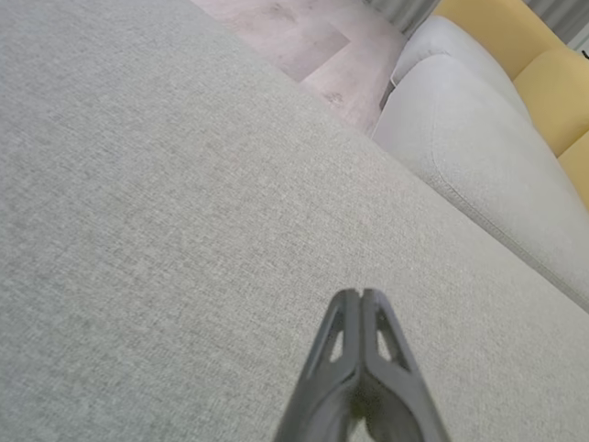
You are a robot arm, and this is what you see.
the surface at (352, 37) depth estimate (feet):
7.7
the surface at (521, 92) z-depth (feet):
7.3
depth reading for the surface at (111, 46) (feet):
0.9
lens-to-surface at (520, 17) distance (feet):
7.8
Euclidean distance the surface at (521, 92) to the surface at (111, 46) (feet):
7.8
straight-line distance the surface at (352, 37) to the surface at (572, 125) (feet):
4.0
